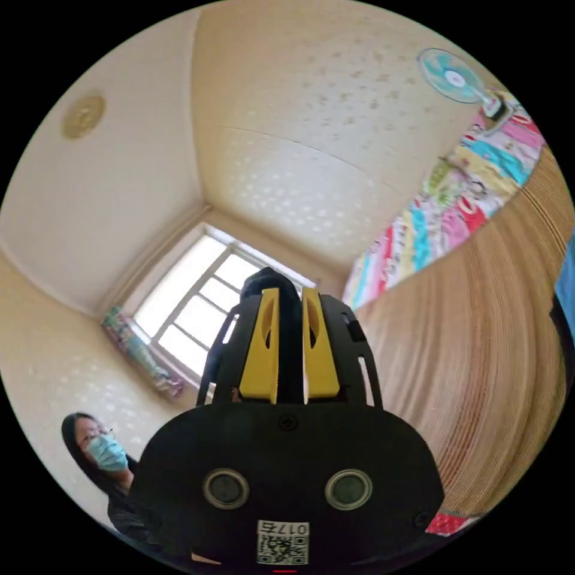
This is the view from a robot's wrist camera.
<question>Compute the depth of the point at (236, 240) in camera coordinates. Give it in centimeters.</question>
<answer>The camera is 206.2 cm from the point at (236, 240).</answer>
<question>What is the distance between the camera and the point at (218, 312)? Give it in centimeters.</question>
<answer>I'd estimate 188.5 cm.</answer>
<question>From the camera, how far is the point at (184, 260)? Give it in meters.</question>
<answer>Somewhere near 2.035 m.</answer>
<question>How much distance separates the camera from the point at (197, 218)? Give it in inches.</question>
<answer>Its depth is about 79.0 in.</answer>
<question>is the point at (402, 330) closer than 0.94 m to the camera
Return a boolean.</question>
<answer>true</answer>
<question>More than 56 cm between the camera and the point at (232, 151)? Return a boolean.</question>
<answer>true</answer>
